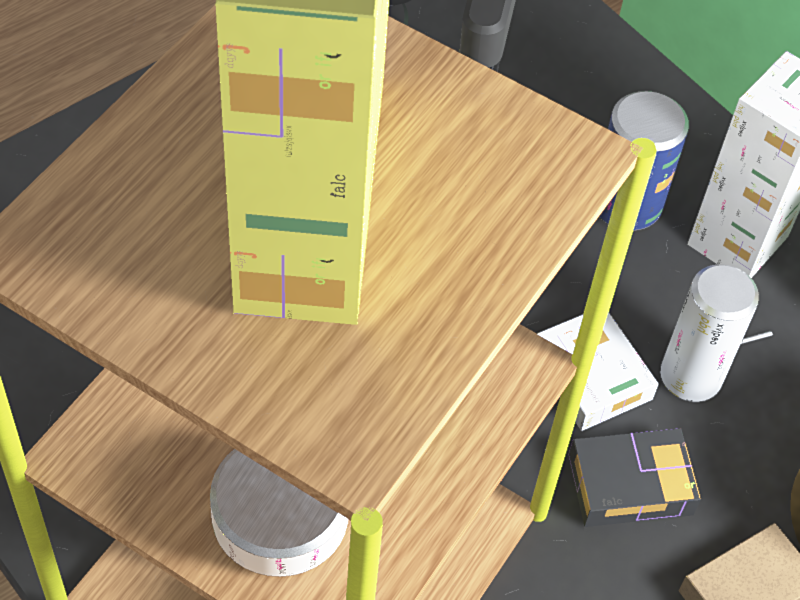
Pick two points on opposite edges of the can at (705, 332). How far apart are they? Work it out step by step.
Actual span: about 5.2 cm
Edge pixels: (678, 320), (738, 346)
Span in the image = sqrt((738 - 678)^2 + (346 - 320)^2) = 65 px
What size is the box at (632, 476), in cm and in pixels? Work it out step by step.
Actual span: about 9.4 cm
Edge pixels: (575, 483), (692, 470)
Span in the image = sqrt((692 - 575)^2 + (483 - 470)^2) = 118 px
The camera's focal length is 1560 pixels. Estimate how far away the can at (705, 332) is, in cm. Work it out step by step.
Depth = focal length * actual span / span in the image = 1560 * 5.2 / 65 = 124.8 cm
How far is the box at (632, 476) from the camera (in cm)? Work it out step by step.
Depth = focal length * actual span / span in the image = 1560 * 9.4 / 118 = 124.3 cm
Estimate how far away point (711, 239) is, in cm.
138.6
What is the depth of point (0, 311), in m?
1.33
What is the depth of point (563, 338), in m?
1.32
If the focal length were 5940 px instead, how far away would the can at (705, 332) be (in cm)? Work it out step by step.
Depth = focal length * actual span / span in the image = 5940 * 5.2 / 65 = 475.2 cm
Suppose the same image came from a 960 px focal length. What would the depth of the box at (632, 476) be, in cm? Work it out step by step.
Depth = focal length * actual span / span in the image = 960 * 9.4 / 118 = 76.5 cm
